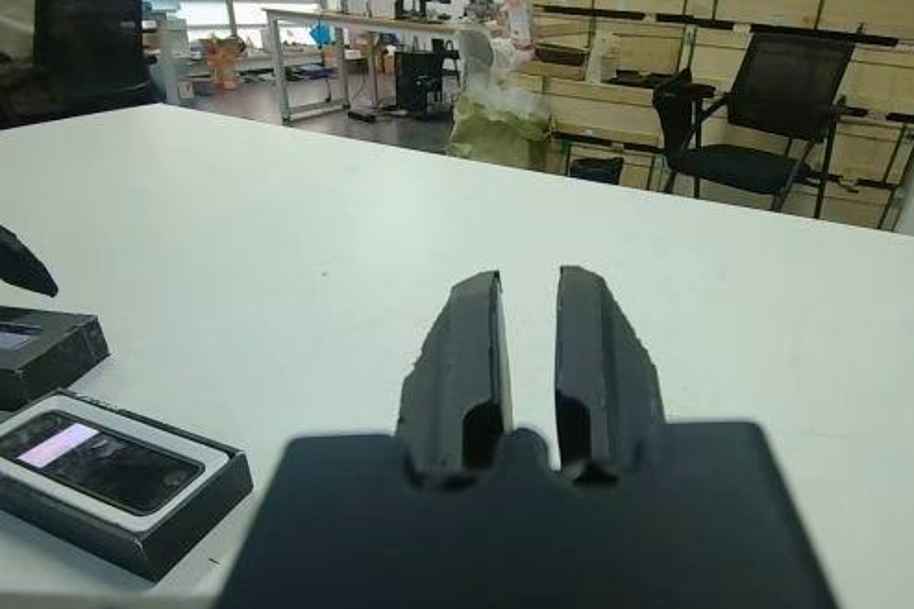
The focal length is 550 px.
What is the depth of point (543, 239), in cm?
50.8
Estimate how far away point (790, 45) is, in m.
2.181
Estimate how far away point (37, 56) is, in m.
1.801
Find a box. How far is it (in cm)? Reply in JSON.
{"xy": [150, 521], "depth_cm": 19.2}
